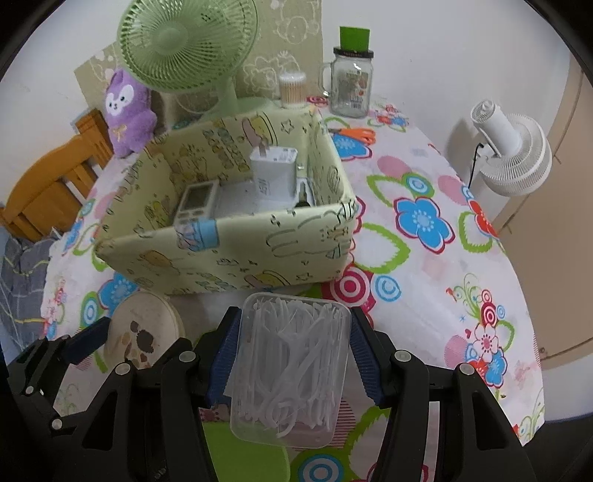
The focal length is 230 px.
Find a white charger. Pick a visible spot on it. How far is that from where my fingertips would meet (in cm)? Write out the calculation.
Where the fingertips would meet: at (296, 316), depth ≈ 12.9 cm
White charger: at (272, 163), depth ≈ 21.1 cm
Forward = object depth - fingertip depth = 21.1 - 12.9 = 8.2 cm
Right of the fingertips ≈ -2.3 cm
Down from the fingertips ≈ -12.5 cm
Distance = √(forward² + right² + down²) = √(8.2² + (-2.3)² + (-12.5)²) = 15.1 cm
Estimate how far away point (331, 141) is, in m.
0.166
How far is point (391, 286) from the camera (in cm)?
20.2
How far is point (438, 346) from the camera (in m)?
0.168
